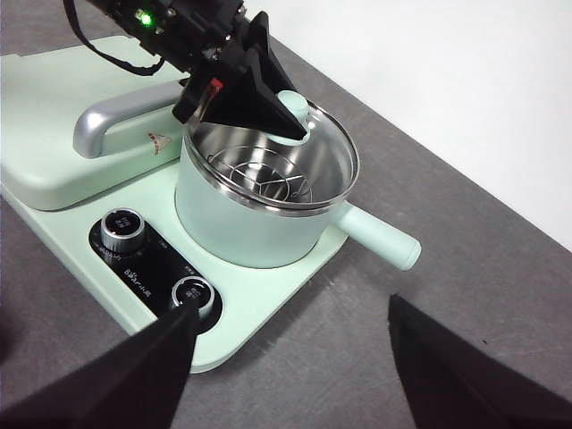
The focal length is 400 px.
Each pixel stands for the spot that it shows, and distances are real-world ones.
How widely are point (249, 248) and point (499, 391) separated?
0.283 meters

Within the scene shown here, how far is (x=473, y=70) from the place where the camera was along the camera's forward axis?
63.0cm

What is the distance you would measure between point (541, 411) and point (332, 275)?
1.319ft

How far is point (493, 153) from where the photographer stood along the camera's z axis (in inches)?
26.11

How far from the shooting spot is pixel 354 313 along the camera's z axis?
444 millimetres

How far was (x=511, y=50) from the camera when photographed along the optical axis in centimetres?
58.9

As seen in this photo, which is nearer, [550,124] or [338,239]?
[338,239]

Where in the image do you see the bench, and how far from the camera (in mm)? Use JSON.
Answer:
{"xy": [358, 340], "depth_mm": 424}

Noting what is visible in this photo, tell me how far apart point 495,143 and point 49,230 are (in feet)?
2.071

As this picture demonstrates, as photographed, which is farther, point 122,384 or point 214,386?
point 214,386

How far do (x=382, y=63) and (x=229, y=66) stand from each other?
0.502 m

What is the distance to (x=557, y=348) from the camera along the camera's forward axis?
0.507 m

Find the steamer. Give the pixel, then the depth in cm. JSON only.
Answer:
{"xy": [259, 209], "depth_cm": 30.7}

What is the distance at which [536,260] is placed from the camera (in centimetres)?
60.9

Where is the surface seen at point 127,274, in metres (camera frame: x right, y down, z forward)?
(-0.133, 0.050, 0.325)

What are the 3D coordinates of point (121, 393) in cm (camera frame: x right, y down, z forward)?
(-3.3, 3.5, 7.8)

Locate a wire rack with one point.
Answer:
[256, 178]

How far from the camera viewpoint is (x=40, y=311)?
0.342 metres

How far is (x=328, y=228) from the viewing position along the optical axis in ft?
1.416

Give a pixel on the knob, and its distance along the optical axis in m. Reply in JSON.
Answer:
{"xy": [294, 109], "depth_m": 0.318}
